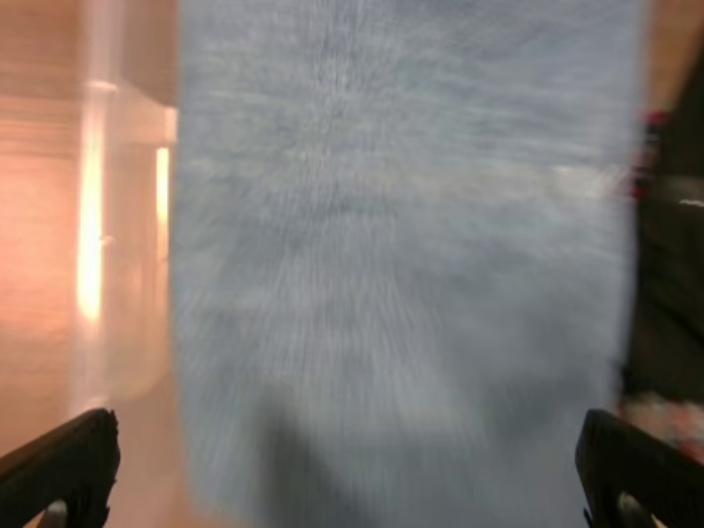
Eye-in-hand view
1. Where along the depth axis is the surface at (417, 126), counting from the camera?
17 centimeters
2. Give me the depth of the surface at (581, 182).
18 centimeters
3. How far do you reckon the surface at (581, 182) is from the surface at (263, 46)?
13 centimeters
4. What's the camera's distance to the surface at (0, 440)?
25 centimeters
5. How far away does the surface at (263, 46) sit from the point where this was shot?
16 centimeters
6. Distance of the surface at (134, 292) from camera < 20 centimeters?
No
